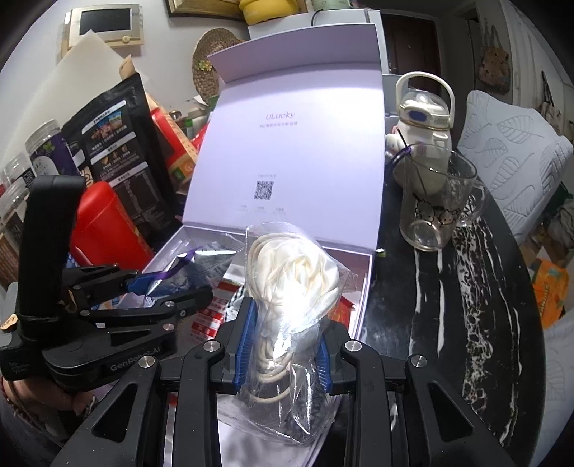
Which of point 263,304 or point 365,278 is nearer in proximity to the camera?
point 263,304

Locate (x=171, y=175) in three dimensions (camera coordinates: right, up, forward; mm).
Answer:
(-159, 100, 278)

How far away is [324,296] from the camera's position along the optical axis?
9.8 cm

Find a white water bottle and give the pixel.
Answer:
(423, 122)

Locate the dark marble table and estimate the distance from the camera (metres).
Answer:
(449, 323), 0.162 metres

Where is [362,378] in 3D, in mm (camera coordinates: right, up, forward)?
(27, -44, 60)

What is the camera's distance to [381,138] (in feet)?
0.563

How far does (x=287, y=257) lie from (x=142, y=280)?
5.17 inches

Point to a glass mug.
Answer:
(438, 205)

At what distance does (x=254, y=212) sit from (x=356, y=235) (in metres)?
0.100

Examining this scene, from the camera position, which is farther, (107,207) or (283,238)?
(107,207)

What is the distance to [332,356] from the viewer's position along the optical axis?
0.076 m

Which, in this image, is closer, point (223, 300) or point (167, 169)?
point (223, 300)

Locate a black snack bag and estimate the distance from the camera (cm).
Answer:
(121, 151), 22.9 cm

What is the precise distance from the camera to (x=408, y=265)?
0.732 feet

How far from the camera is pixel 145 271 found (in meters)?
0.211

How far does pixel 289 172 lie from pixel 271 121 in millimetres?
72

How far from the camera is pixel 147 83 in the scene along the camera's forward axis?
37.2 cm

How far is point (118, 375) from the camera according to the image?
73 mm

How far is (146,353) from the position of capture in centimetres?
9.0

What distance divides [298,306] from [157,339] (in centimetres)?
7.8
